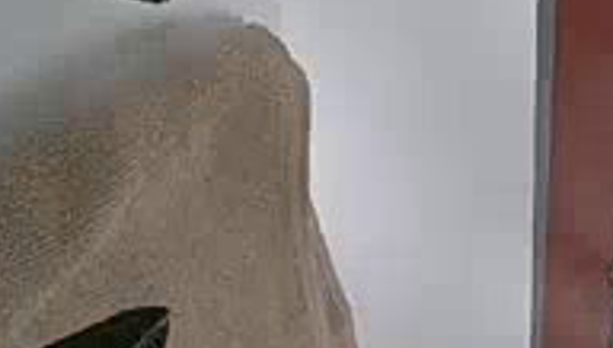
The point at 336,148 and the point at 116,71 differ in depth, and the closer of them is the point at 116,71.
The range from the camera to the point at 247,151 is 31.2 centimeters.
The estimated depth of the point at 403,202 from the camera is 44.9 centimeters.
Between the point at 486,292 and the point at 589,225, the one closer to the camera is the point at 486,292.
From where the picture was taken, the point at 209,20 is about 31.3 centimeters away.
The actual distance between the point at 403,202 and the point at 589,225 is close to 278.2 centimeters.
